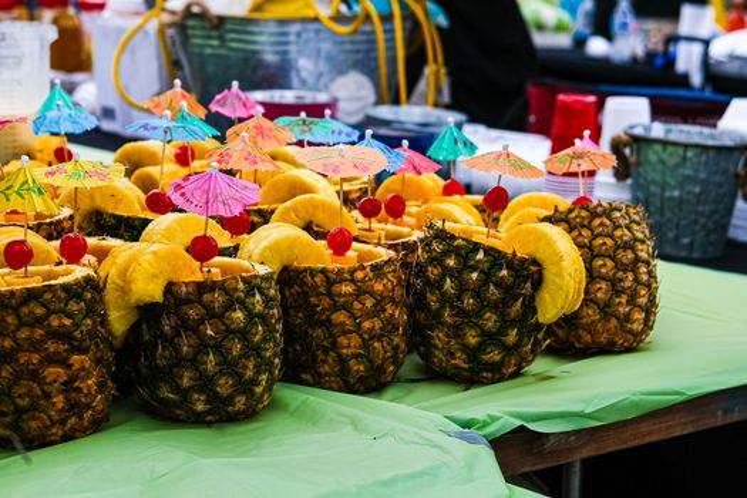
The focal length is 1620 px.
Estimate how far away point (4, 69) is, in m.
2.01
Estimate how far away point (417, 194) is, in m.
1.82
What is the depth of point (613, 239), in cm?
165.0
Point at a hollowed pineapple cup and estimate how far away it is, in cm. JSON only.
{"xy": [209, 346], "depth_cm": 140.6}
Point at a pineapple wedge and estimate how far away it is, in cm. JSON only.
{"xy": [552, 268], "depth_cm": 155.1}
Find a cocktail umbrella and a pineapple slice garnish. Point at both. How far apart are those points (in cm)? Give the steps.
Cocktail umbrella: pixel (212, 204), depth ≈ 140.0 cm
Pineapple slice garnish: pixel (141, 281), depth ≈ 140.5 cm
Offset in the image plane ≈ 9.1 cm
Depth offset = 140.5 - 140.0 = 0.5 cm
Total distance = √(offset in the image plane² + depth offset²) = √(9.1² + 0.5²) = 9.1 cm
